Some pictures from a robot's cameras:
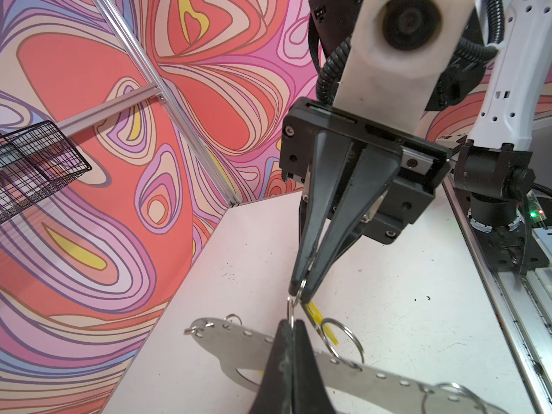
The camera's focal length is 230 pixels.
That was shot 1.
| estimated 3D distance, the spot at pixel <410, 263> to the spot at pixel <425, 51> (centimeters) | 41.0 |
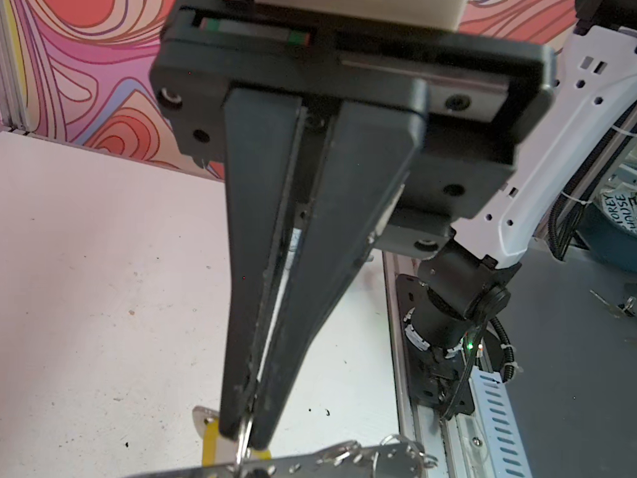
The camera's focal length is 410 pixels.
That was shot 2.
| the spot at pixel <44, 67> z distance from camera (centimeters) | 69.4 |
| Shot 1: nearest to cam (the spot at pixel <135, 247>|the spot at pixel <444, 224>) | spot at pixel <444, 224> |
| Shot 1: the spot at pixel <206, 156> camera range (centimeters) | 89.6 |
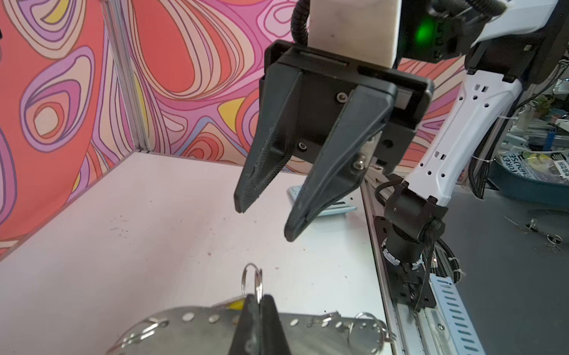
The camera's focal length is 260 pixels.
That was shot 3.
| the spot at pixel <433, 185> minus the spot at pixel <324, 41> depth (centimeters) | 29.0 |
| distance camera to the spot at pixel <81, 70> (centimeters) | 60.4 |
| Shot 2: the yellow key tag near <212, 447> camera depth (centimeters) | 10.2 |
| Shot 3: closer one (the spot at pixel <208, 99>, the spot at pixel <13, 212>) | spot at pixel <13, 212> |
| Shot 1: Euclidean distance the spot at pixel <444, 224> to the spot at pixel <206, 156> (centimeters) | 77.9 |
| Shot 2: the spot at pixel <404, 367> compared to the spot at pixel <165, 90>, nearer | spot at pixel <165, 90> |
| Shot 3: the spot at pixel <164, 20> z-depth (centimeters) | 65.8 |
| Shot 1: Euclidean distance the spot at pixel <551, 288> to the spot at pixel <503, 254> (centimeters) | 6.4 |
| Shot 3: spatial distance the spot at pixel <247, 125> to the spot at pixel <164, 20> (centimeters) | 35.3 |
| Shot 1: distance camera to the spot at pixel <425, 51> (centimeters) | 8.3 |
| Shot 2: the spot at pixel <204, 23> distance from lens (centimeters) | 11.1 |
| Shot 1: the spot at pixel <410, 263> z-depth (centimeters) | 41.2 |
